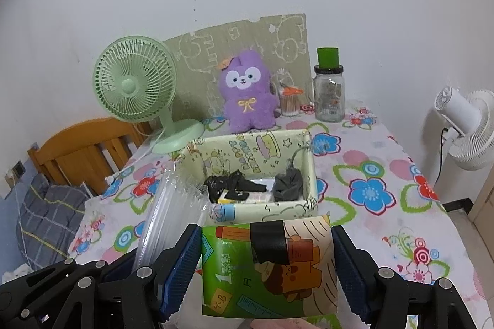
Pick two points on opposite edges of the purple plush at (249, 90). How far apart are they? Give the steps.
Actual span ~ 12.7 cm
Endpoints: (221, 95), (270, 87)
Span in pixels = sqrt((270 - 221)**2 + (95 - 87)**2) = 50 px
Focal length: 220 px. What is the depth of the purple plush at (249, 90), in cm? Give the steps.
Distance from the camera = focal length * actual span / span in pixels = 220 * 12.7 / 50 = 55.9 cm
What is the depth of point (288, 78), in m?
0.60
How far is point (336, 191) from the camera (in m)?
0.34
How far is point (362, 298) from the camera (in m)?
0.06
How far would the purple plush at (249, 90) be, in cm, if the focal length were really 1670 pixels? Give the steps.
Distance from the camera = focal length * actual span / span in pixels = 1670 * 12.7 / 50 = 424.2 cm
